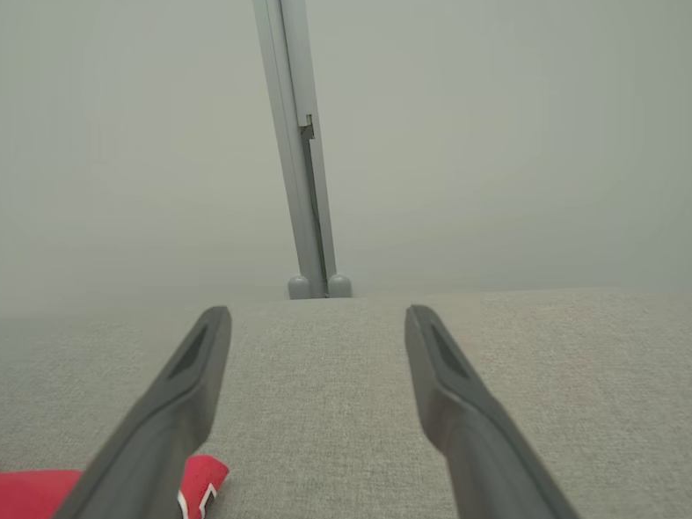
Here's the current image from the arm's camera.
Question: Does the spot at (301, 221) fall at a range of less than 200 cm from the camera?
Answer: yep

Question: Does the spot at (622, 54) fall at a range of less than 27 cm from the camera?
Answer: nope

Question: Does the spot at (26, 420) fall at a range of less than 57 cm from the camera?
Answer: yep

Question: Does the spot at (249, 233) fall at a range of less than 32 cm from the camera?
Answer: nope

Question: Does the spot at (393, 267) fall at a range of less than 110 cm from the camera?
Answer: yep

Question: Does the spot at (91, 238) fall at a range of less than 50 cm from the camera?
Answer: nope

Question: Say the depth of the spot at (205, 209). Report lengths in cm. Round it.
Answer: 72 cm

